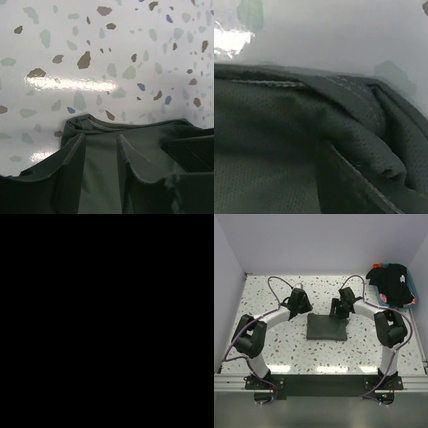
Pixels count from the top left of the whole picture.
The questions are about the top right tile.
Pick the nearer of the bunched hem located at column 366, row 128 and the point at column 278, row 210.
The bunched hem located at column 366, row 128
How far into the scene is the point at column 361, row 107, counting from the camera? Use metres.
0.139 m
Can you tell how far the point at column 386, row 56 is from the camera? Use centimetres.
14.1 cm
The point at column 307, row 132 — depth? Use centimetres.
14.9 cm
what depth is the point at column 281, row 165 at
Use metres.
0.160 m
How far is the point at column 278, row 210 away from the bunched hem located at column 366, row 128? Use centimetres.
5.3 cm
